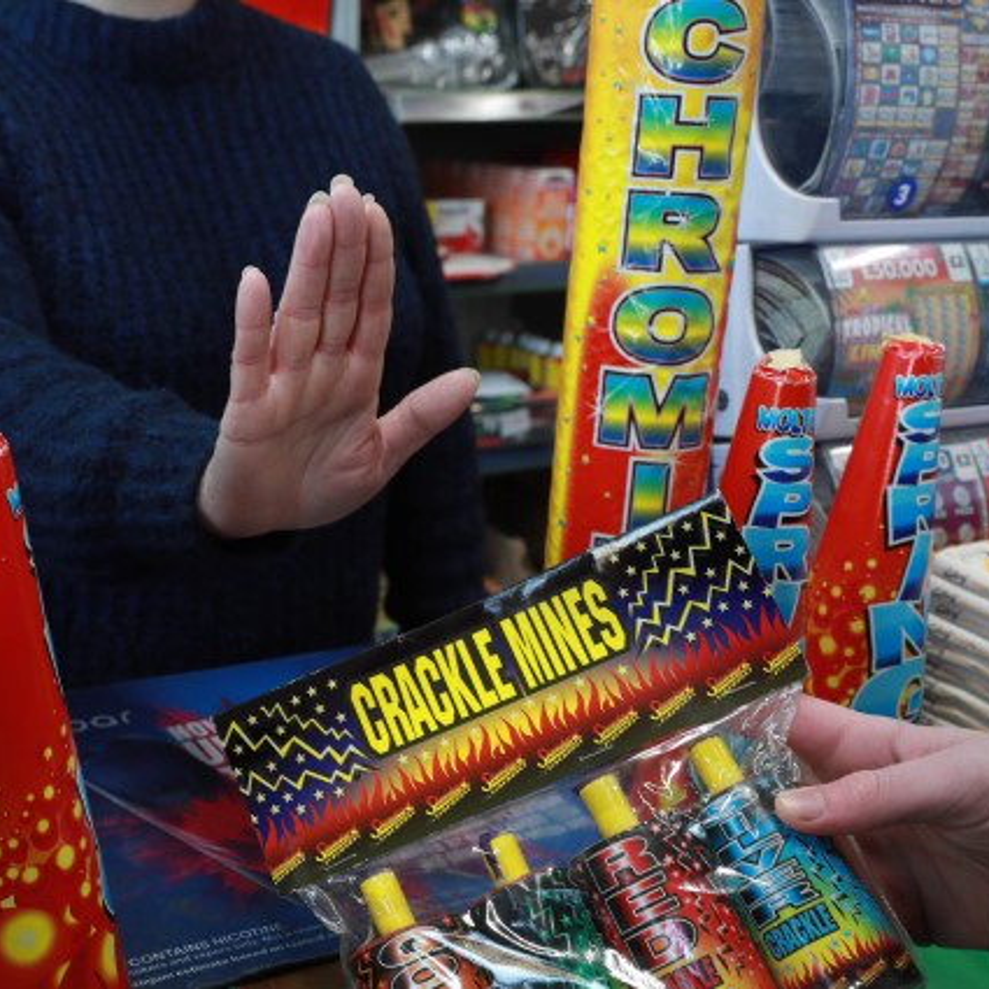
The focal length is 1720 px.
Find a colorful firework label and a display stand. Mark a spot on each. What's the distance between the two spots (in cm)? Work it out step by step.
Colorful firework label: pixel (508, 696), depth: about 66.6 cm
Display stand: pixel (836, 410), depth: about 100.6 cm
Difference in the image plane: about 26.9 cm
Depth difference = 100.6 - 66.6 = 34.0 cm
Distance = sqrt(difference in the image plane^2 + depth difference^2) = sqrt(26.9^2 + 34.0^2) = 43.4 cm
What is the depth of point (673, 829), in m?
0.66
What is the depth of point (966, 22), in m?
1.06
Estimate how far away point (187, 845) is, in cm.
78.6
